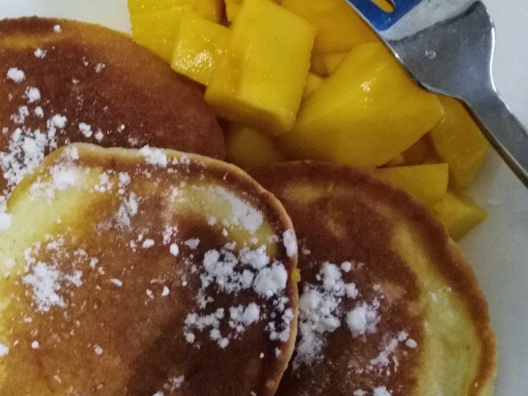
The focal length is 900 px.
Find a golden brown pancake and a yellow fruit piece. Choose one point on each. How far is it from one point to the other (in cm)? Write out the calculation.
Golden brown pancake: pixel (123, 323), depth ~ 25.9 cm
Yellow fruit piece: pixel (363, 112), depth ~ 26.3 cm
Offset across the image ~ 9.3 cm
Depth offset = 26.3 - 25.9 = 0.4 cm
Distance = sqrt(offset across the image**2 + depth offset**2) = sqrt(9.3**2 + 0.4**2) = 9.3 cm
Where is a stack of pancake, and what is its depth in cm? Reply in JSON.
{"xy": [178, 291], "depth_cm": 25.8}
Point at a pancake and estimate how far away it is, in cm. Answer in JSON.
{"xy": [366, 360], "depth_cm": 25.9}
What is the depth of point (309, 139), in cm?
27.6
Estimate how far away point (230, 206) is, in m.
0.261
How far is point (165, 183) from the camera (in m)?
0.263
